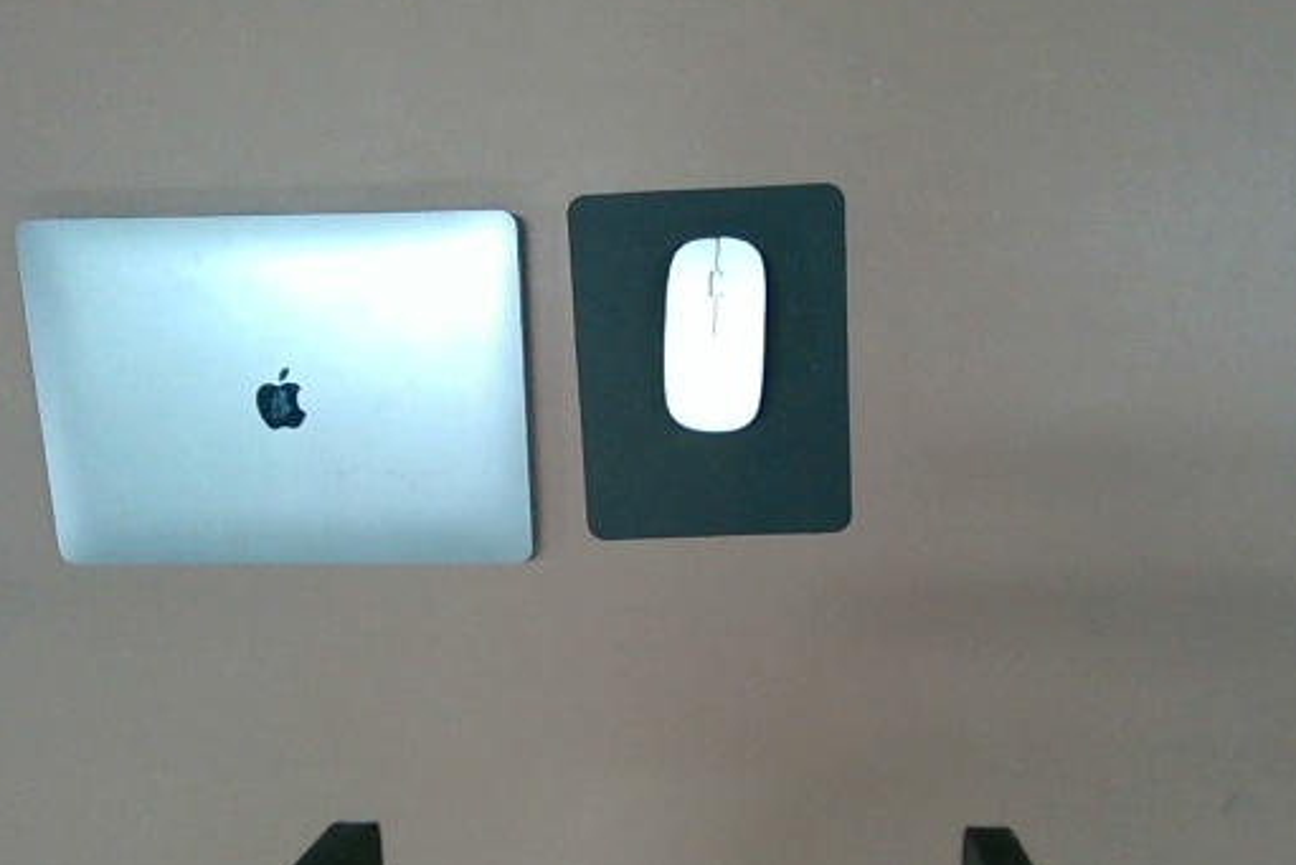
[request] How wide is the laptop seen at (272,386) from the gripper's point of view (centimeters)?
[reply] 21.1 centimeters.
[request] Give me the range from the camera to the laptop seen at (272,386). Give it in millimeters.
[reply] 597 millimeters.
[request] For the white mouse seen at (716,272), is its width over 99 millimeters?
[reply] No.
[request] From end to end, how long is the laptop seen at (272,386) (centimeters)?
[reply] 30.3 centimeters.
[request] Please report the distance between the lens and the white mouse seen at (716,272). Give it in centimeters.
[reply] 57.3 centimeters.
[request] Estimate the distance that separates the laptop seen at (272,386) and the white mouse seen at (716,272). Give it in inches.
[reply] 11.0 inches.
